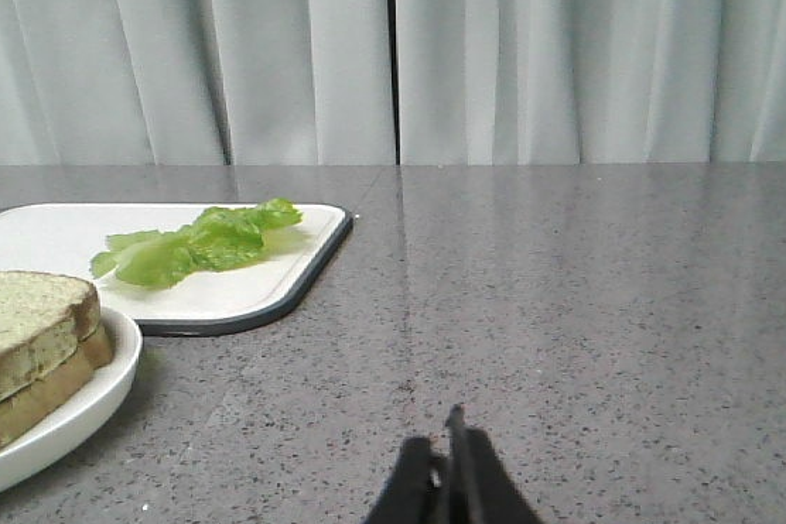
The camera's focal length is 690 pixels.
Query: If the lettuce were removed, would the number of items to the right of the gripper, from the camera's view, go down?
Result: no
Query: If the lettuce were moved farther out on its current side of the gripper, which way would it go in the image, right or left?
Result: left
